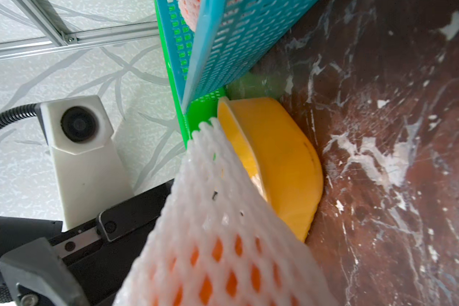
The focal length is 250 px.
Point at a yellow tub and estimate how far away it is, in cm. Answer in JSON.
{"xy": [273, 149], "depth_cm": 21.7}
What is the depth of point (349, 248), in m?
0.221
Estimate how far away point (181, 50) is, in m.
0.377
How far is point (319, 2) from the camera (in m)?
0.187
